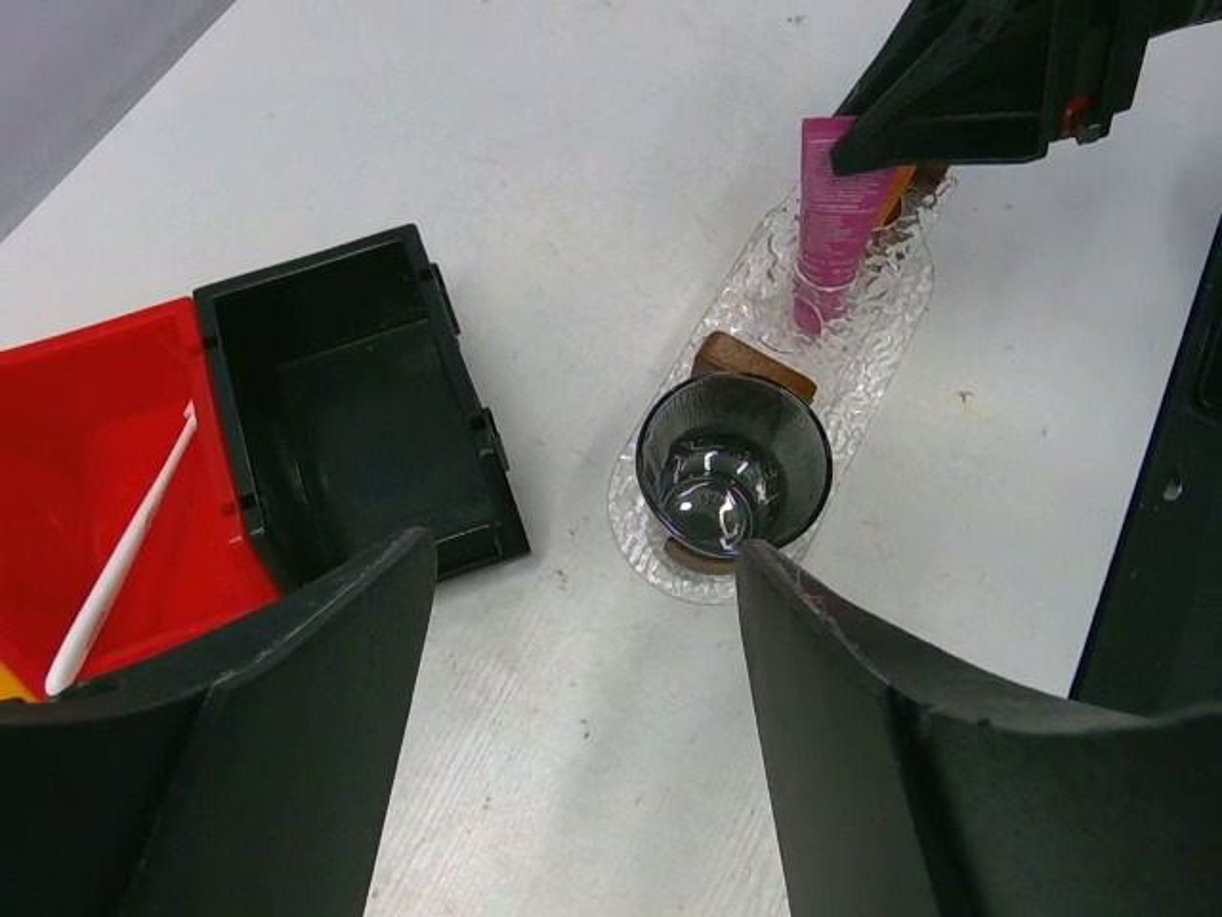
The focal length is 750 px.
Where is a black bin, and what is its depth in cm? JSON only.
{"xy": [363, 438], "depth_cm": 43.8}
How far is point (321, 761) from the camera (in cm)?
9.5
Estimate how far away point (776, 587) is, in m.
0.114
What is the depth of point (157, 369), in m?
0.410
